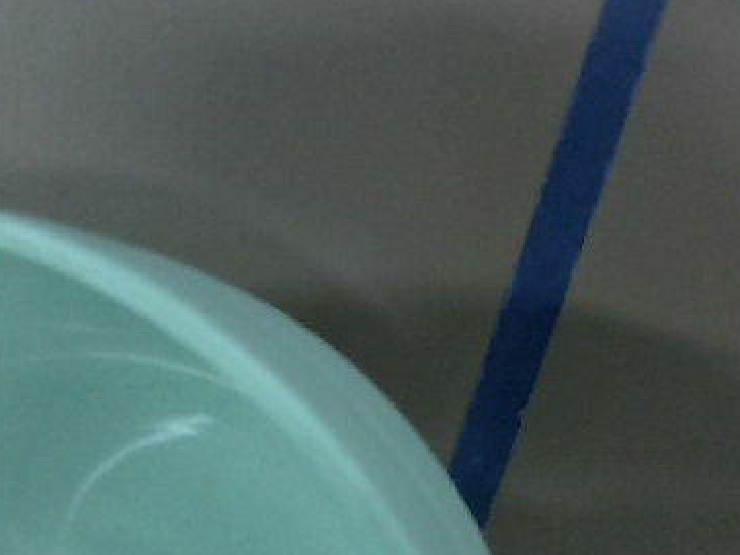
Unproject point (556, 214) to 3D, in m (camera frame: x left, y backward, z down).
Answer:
(-0.034, -0.172, -0.012)

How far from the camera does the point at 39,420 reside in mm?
180

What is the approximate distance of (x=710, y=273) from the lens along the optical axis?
6.71 inches

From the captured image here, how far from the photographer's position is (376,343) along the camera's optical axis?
0.595ft

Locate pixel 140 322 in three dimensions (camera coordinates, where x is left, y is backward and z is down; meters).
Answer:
(0.041, -0.170, 0.008)

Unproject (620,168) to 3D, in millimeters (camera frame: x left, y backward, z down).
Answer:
(-45, -170, -19)

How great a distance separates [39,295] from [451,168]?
7.7 centimetres

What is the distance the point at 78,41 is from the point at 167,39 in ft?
0.055

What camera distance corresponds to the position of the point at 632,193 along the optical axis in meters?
0.170

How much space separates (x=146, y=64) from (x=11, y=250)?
4.2 centimetres

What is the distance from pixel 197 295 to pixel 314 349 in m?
0.022

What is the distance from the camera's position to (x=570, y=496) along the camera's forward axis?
17.9 centimetres

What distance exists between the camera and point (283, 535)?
174 mm

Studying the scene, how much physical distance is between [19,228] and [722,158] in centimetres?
12.4

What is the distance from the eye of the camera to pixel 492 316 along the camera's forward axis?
0.579 feet

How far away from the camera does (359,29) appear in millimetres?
172

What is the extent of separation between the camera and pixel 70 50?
18.1 cm

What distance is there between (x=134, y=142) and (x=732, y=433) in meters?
0.125
